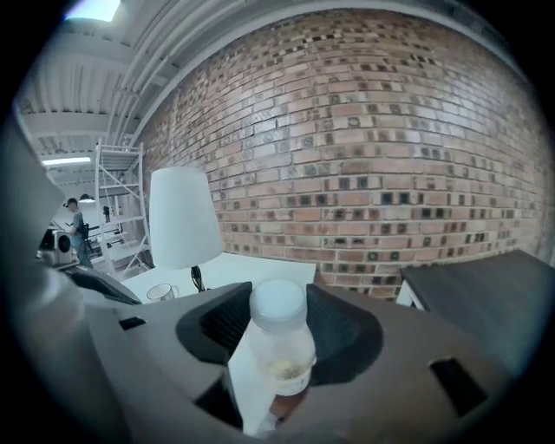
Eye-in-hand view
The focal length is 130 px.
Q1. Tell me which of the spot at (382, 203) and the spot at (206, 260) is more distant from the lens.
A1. the spot at (382, 203)

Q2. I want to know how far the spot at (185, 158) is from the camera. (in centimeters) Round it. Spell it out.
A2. seventy-nine centimetres

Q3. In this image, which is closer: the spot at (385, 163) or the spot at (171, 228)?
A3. the spot at (171, 228)

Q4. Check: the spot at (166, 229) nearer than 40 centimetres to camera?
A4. yes

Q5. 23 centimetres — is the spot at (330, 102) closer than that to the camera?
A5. no

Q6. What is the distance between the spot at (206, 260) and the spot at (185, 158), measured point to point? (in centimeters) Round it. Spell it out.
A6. ninety-six centimetres

